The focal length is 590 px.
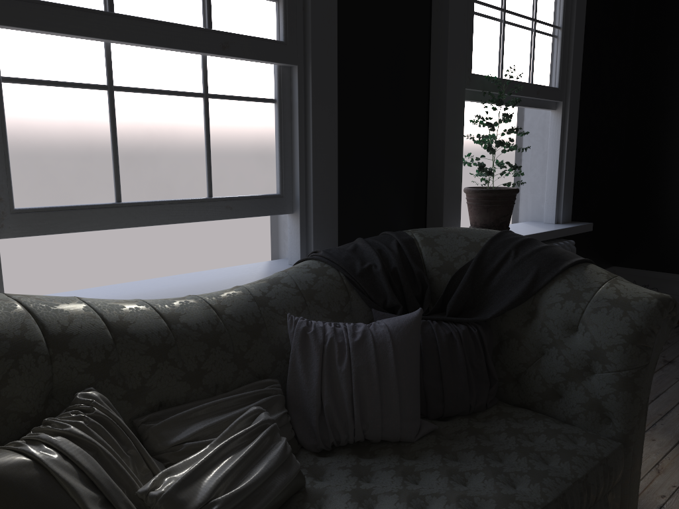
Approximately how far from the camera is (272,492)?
1606mm

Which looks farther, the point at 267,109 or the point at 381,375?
the point at 267,109

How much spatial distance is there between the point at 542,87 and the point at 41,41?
3.56m

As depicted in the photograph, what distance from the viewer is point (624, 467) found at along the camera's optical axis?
222cm

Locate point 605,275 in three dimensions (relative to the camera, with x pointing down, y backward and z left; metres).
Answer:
(0.04, -2.41, -1.09)

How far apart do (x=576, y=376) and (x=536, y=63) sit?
9.58 feet

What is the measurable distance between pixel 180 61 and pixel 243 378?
1.37m

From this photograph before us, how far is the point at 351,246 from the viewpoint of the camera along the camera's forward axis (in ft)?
8.63

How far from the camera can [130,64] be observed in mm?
2355

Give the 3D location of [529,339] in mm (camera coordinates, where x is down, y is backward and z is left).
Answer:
(303, -2449, -792)

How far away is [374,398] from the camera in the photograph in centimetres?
206

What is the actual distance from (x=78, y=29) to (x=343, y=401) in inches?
64.6

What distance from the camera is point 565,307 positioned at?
2.36m

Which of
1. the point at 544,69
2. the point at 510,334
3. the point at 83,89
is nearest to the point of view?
the point at 83,89

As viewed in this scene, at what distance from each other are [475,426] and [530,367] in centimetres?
40

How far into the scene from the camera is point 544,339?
2.41 metres

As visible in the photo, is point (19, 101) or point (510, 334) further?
point (510, 334)

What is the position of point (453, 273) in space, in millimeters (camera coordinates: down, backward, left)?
(31, -2573, -498)

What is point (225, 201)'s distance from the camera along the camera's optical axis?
271 centimetres

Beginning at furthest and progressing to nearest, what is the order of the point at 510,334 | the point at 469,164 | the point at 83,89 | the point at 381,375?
1. the point at 469,164
2. the point at 510,334
3. the point at 83,89
4. the point at 381,375

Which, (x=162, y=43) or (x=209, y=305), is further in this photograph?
(x=162, y=43)

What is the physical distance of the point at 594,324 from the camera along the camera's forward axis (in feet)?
7.45

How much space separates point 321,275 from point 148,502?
48.7 inches
